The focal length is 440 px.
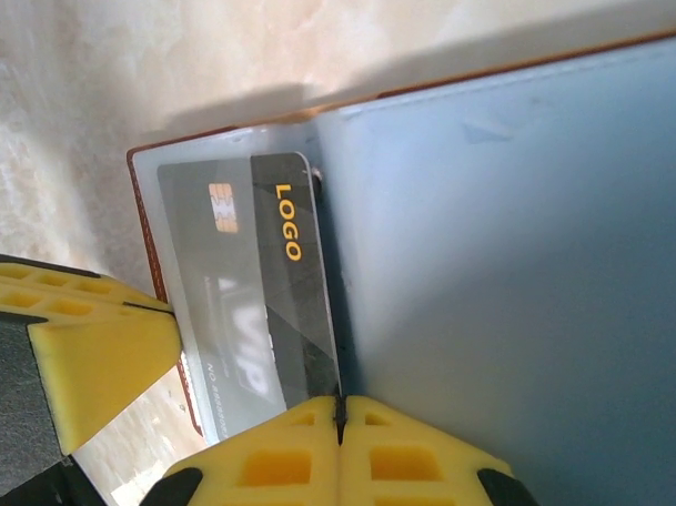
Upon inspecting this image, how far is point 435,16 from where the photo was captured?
0.224ft

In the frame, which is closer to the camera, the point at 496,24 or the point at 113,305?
the point at 496,24

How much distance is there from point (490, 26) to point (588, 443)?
6.4 centimetres

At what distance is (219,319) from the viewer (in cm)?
13.1

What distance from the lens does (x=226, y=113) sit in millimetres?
109

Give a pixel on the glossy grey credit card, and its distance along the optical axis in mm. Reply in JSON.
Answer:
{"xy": [262, 273], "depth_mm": 109}

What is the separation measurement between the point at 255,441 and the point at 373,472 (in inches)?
0.79

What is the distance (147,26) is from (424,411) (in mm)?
123

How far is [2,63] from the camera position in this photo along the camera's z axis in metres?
0.212

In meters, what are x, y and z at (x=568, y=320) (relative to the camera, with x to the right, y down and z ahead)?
(0.034, 0.010, 0.063)

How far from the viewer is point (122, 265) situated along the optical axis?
0.180m

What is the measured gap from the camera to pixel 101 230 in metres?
0.185

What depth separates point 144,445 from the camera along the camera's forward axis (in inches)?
8.84

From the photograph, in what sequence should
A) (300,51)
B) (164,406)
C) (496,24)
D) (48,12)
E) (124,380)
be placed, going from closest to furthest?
(496,24) < (300,51) < (124,380) < (48,12) < (164,406)

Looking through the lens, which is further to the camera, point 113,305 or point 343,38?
point 113,305

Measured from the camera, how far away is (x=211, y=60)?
107 millimetres

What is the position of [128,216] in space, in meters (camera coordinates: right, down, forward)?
(-0.078, -0.014, 0.163)

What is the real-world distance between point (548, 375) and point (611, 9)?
5.1 cm
